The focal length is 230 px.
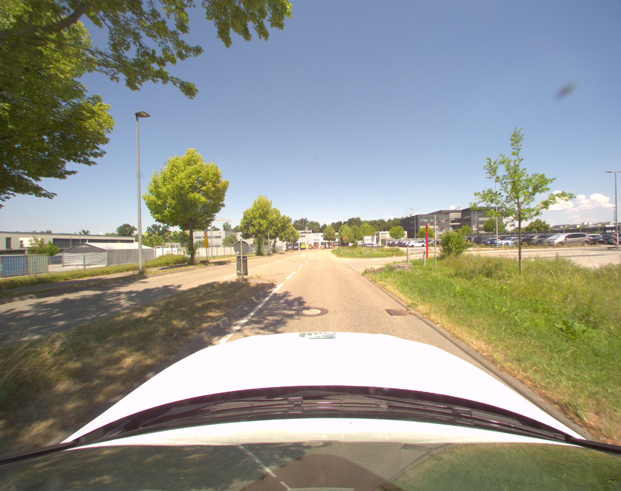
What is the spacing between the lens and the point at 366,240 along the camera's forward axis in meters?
28.1

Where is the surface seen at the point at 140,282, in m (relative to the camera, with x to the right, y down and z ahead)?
(-7.46, 1.60, 9.93)

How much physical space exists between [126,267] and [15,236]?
76827 millimetres

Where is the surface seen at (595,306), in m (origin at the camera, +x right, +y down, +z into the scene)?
(4.94, 1.09, 4.09)

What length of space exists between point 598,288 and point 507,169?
3471 mm

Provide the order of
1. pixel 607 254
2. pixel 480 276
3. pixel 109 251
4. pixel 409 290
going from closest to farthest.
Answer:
pixel 409 290, pixel 480 276, pixel 607 254, pixel 109 251

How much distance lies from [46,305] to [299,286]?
7015 millimetres

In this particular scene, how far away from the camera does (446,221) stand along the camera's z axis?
576 inches

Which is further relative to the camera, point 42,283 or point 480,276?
point 42,283

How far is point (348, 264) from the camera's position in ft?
62.3

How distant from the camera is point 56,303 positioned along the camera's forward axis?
20.2 feet

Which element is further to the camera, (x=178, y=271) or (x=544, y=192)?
(x=178, y=271)

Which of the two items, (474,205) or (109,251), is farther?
(109,251)

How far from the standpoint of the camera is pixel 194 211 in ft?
54.4

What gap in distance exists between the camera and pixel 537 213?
6.62m

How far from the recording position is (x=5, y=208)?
7.75 metres

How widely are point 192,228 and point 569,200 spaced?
18922 millimetres

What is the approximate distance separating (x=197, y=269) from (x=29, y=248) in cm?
7671

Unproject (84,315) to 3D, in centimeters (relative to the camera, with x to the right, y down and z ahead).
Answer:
(-516, 157, 520)

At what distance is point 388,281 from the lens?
9.12m

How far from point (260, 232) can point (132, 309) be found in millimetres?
29157

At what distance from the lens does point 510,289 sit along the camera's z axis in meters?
5.88

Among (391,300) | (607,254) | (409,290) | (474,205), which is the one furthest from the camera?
(607,254)
